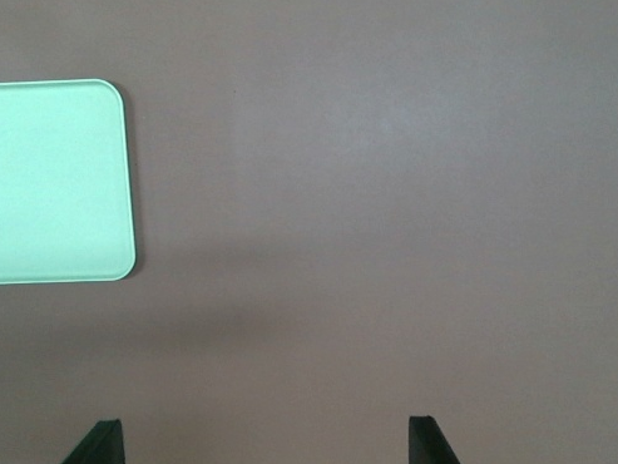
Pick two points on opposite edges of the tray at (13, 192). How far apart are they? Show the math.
Physical span ≈ 26.8 cm
Edge pixels: (8, 83), (15, 282)
Apparent span = √((15 − 8)² + (282 − 83)²) = 199 px
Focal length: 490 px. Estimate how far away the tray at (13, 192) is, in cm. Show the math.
Depth = focal length × physical span / apparent span = 490 × 26.8 / 199 = 66.0 cm
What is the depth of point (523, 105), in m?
0.62
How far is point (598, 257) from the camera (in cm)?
65.2
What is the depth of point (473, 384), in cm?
68.3
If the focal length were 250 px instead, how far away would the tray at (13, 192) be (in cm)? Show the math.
Depth = focal length × physical span / apparent span = 250 × 26.8 / 199 = 33.7 cm
